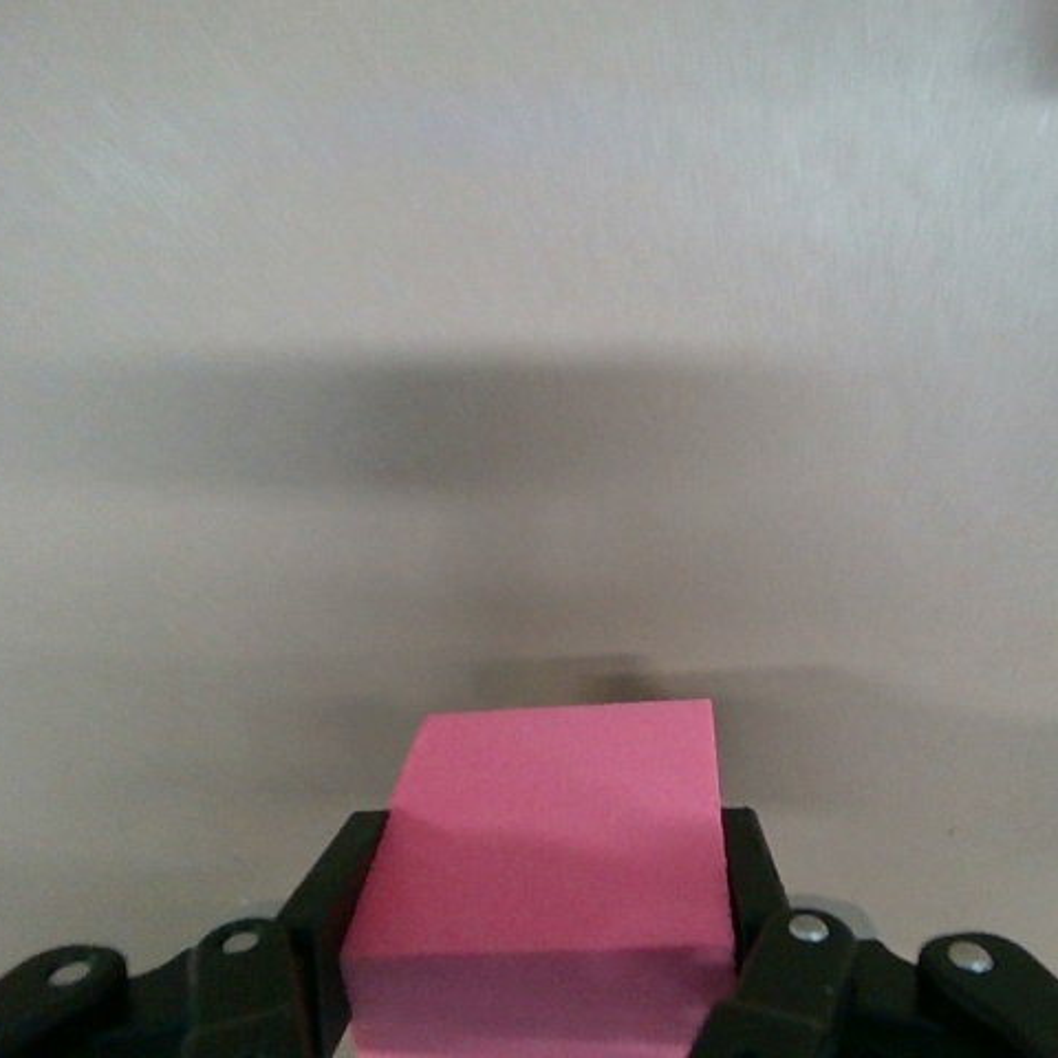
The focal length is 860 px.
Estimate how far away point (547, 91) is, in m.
0.174
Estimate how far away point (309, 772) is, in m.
0.226
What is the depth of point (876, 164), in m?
0.170
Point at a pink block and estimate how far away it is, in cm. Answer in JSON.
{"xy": [543, 915], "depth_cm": 12.1}
